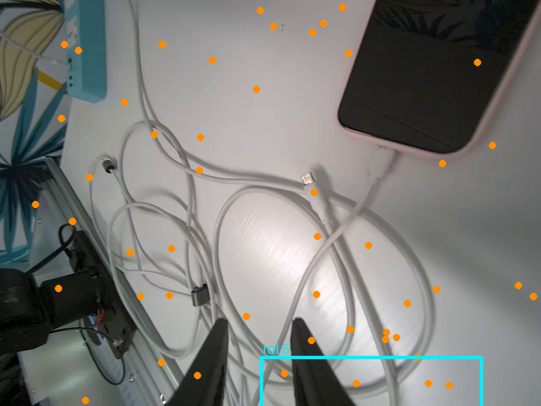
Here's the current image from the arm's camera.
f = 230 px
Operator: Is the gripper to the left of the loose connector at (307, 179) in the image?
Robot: Yep
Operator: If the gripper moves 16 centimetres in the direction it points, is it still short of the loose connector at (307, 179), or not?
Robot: Nope
